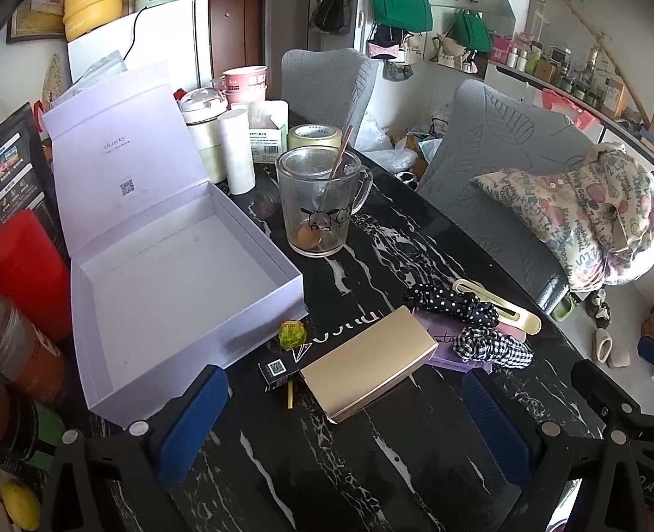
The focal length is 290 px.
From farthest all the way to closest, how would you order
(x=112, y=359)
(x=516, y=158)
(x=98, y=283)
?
1. (x=516, y=158)
2. (x=98, y=283)
3. (x=112, y=359)

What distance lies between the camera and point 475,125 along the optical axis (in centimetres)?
48.3

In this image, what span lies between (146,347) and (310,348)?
6.91 inches

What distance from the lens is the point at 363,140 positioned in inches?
76.22

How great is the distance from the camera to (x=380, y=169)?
0.51 m

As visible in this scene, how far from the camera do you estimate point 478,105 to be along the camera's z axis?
46.4 cm

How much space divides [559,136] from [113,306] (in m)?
0.77

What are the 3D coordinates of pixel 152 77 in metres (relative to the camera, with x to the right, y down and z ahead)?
(-0.287, -0.312, 0.321)

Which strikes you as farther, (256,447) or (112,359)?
(112,359)

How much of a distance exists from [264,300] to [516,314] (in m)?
0.26

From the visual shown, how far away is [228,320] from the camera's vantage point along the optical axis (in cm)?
20.7

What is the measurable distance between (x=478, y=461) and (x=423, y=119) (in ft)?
8.39

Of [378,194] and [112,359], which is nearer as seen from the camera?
[112,359]

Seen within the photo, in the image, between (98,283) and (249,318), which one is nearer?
(249,318)

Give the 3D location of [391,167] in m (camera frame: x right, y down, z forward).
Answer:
(0.426, -0.664, 1.798)

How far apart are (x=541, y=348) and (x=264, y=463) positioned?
0.31 meters

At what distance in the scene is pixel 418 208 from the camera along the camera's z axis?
0.42 metres

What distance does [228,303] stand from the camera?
11.18 inches

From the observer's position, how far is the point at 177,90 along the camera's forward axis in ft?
2.09

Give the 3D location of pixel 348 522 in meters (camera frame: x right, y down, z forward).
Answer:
(0.013, 0.191, 0.148)

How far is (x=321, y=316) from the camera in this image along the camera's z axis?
28.0 cm

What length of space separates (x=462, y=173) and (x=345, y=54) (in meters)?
0.47

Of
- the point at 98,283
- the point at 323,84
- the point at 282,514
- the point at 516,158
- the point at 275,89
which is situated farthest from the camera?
the point at 275,89
